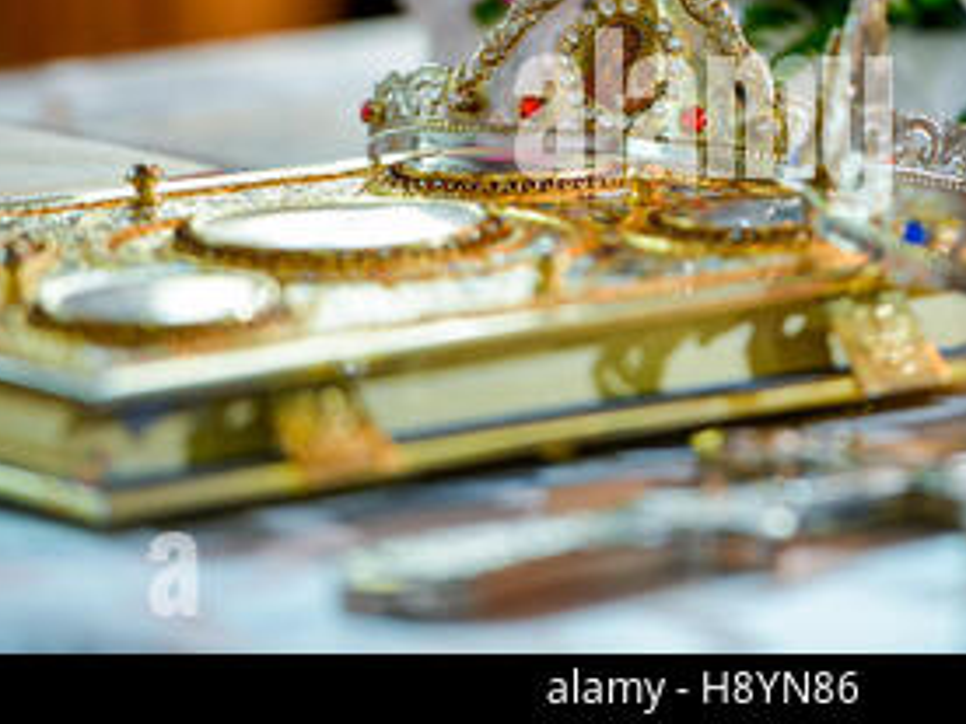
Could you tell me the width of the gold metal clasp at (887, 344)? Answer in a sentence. The span of the gold metal clasp at (887, 344) from edge to edge is 2.9 cm.
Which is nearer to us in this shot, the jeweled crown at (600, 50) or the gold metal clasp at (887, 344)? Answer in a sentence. Weighing the jeweled crown at (600, 50) against the gold metal clasp at (887, 344) for camera distance, the nearer is the gold metal clasp.
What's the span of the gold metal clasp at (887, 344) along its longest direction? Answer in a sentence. Lengthwise, the gold metal clasp at (887, 344) comes in at around 4.4 cm.
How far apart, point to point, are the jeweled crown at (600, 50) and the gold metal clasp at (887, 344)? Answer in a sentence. The distance from the jeweled crown at (600, 50) to the gold metal clasp at (887, 344) is 25.9 cm.
